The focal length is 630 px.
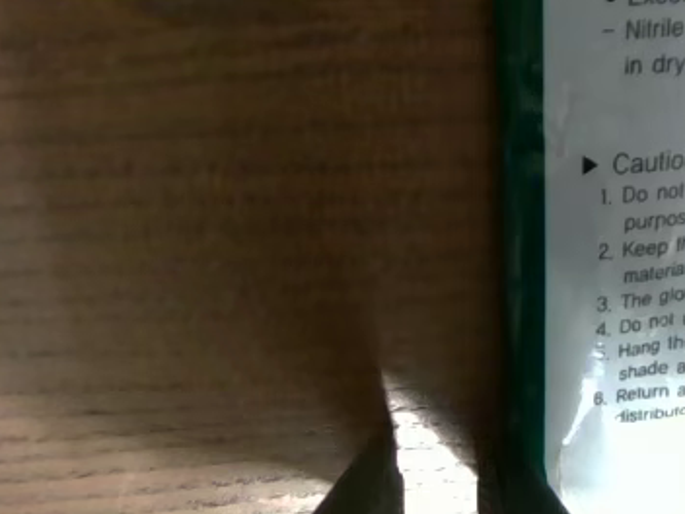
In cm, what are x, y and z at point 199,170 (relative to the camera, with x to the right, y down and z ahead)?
(-1.7, -1.1, 8.0)

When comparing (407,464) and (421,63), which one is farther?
(407,464)

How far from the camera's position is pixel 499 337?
0.089 m

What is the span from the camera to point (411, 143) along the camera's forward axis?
7.8cm

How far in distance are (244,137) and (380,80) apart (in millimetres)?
18

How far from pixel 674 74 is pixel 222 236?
59 mm

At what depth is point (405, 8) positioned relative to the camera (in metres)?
0.073

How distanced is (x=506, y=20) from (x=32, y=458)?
86 mm

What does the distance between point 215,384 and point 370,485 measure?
0.027 meters

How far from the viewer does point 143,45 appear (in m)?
0.074

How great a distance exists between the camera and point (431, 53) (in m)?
0.075

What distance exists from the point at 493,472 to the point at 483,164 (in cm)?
3.9

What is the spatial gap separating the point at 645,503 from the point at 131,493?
7.7 centimetres

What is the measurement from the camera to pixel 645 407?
86 mm

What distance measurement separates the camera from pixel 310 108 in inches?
3.03

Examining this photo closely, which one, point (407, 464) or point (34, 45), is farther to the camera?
point (407, 464)

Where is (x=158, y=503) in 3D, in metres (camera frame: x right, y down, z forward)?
(-0.026, 0.036, 0.098)

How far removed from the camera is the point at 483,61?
0.245 ft

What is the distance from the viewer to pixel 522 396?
8.8 centimetres

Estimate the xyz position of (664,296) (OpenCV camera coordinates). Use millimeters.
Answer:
(43, 5, 80)
